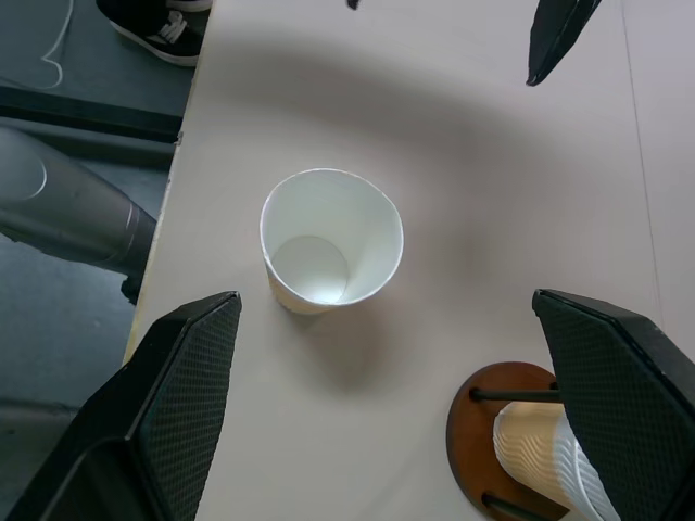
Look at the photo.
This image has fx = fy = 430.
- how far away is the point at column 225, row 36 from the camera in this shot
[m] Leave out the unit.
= 0.341
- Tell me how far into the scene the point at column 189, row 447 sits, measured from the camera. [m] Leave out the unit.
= 0.071
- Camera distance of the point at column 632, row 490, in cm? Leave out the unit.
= 6.8
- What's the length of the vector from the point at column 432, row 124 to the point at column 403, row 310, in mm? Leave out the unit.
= 158
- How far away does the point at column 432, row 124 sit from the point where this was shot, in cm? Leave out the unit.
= 35.2
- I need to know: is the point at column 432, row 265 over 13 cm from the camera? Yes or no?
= Yes
